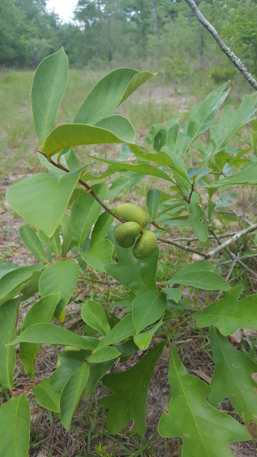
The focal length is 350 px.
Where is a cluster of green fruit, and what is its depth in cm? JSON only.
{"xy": [135, 231], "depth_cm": 27.7}
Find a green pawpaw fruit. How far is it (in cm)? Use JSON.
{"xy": [132, 214], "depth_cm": 29.0}
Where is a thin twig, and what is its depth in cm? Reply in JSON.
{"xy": [86, 187], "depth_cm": 29.7}
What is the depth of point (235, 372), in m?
0.34
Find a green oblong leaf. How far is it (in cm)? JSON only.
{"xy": [48, 92], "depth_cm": 28.4}
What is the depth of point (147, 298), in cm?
33.2
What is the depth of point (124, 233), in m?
0.28
